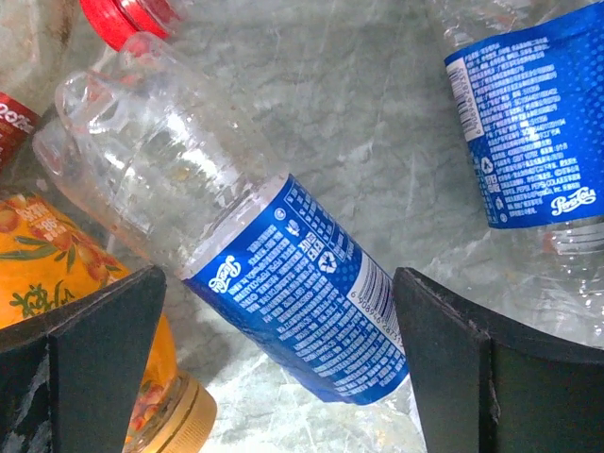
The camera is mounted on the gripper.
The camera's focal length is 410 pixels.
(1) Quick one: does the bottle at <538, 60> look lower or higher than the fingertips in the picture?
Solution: higher
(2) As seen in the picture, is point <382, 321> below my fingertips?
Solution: yes
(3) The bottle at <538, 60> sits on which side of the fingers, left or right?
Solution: right
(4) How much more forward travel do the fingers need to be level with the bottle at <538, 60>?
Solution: about 6.5 cm
